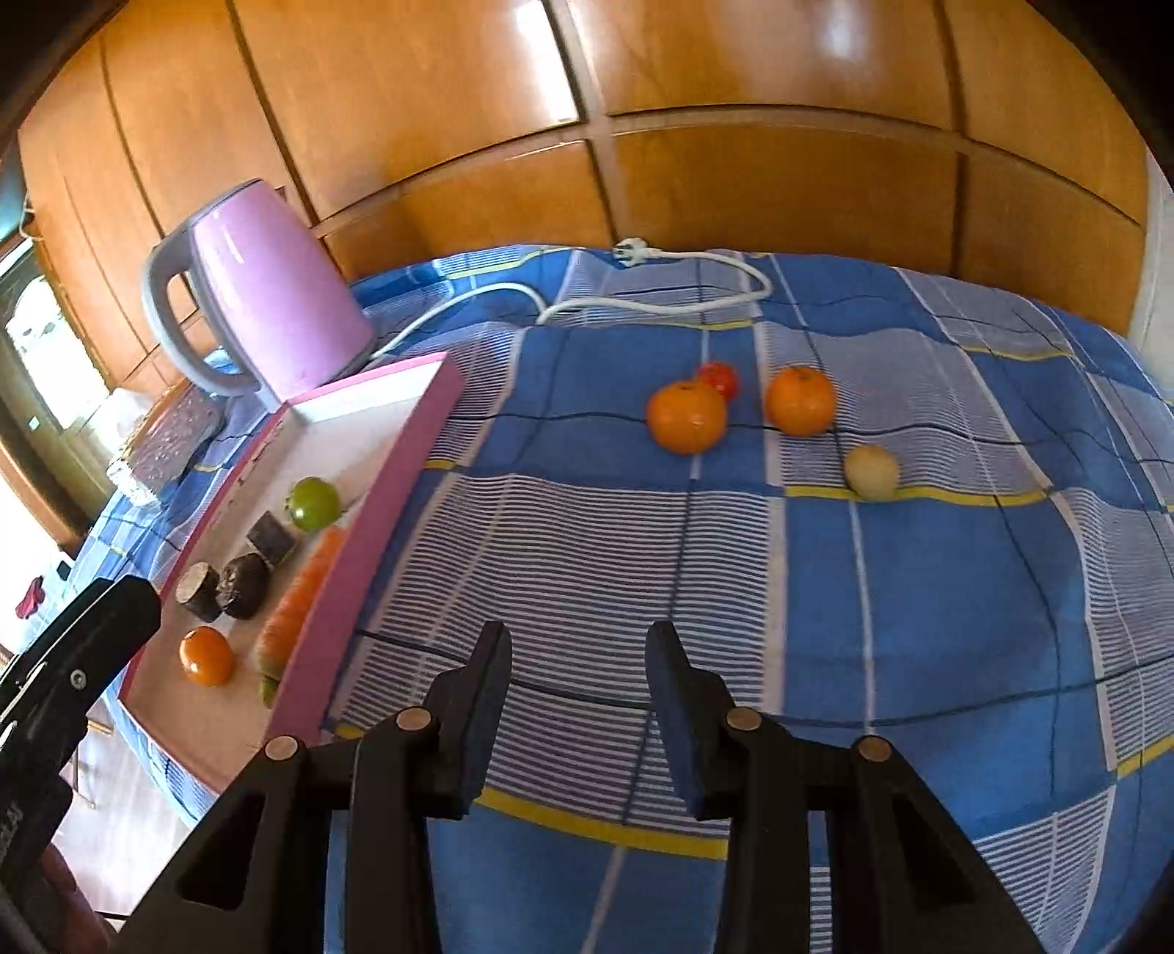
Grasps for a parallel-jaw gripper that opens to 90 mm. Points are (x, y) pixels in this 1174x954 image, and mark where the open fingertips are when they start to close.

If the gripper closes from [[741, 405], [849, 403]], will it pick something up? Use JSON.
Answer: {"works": true}

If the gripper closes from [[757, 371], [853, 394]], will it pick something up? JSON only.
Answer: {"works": false, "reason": "misses"}

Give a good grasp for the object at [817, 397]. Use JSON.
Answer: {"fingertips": [[744, 415], [850, 407]]}

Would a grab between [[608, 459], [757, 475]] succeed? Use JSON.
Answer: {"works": false, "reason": "misses"}

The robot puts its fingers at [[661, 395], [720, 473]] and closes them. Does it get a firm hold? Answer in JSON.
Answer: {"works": true}

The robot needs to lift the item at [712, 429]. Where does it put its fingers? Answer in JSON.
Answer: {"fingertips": [[630, 433], [746, 432]]}

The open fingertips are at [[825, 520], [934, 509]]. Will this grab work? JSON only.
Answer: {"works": false, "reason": "misses"}

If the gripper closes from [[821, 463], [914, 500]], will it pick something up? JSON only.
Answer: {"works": true}

